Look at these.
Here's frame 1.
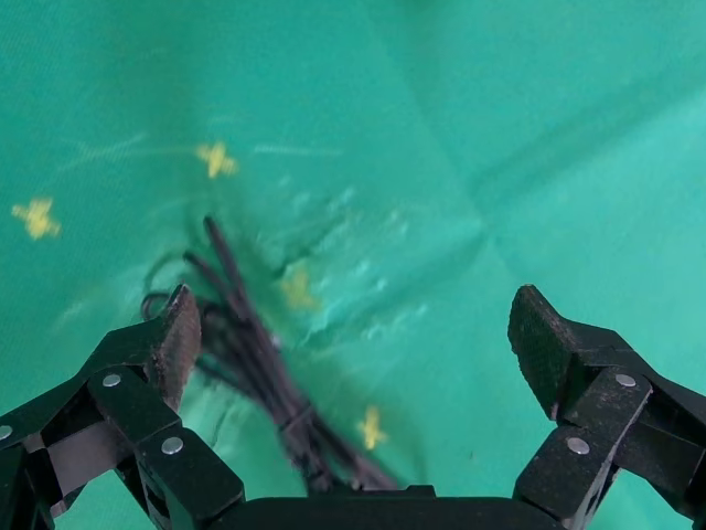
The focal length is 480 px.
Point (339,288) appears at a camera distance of 7.4 inches.
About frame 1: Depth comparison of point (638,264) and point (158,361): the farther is point (638,264).
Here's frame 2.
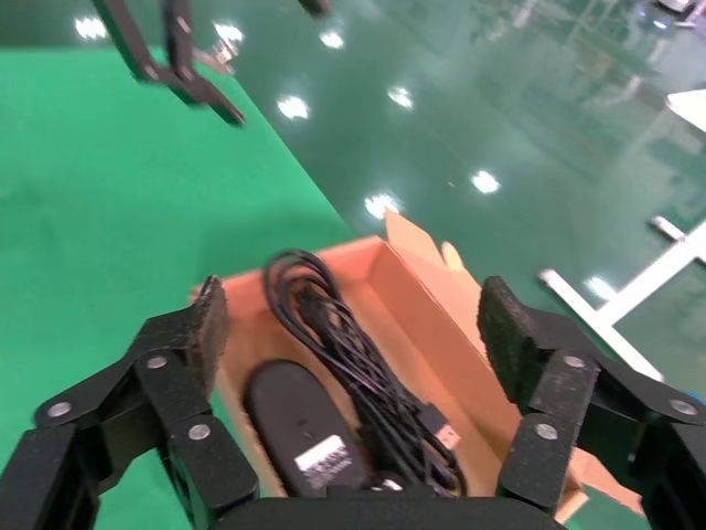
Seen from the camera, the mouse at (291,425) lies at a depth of 13.6 inches.
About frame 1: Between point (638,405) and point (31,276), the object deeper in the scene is point (31,276).
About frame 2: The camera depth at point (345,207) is 66.2 inches.
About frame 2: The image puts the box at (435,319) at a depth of 17.4 inches.
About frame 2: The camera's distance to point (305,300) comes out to 15.8 inches.
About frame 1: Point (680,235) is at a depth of 10.2 inches.
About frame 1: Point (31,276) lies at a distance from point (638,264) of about 10.4 inches.
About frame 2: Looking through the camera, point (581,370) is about 4.2 inches away.
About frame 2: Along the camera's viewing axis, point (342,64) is 90.7 inches out.
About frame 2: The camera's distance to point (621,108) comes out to 112.7 inches.
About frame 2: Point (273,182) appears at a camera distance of 22.2 inches.
